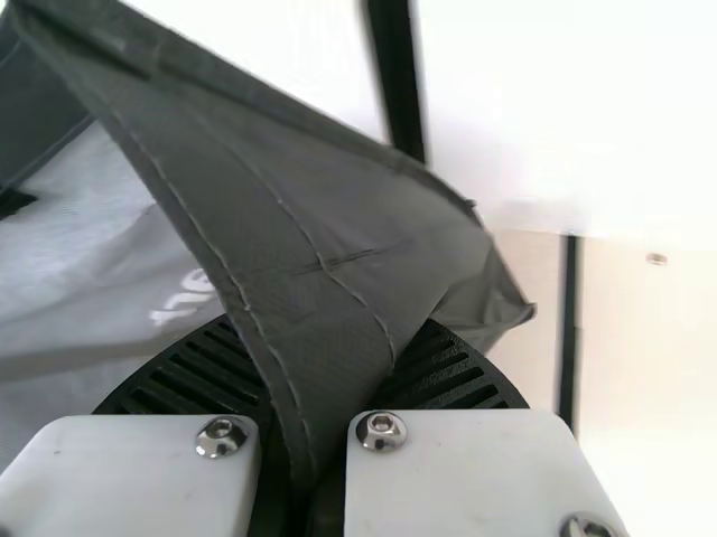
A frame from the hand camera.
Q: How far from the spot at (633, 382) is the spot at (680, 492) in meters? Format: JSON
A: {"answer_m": 0.099}
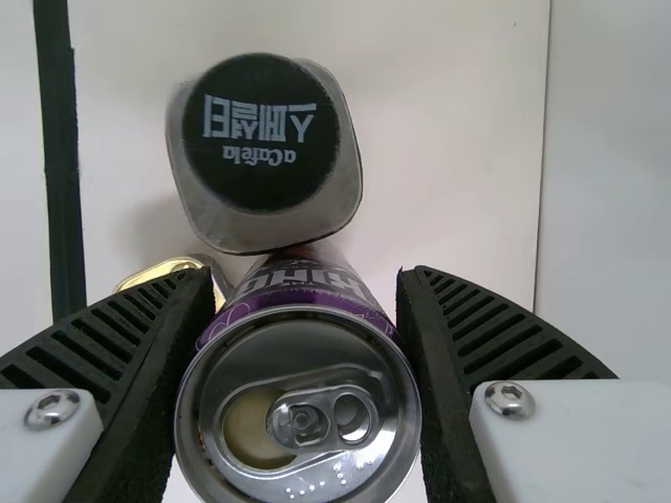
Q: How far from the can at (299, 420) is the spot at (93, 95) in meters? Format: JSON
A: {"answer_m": 0.245}
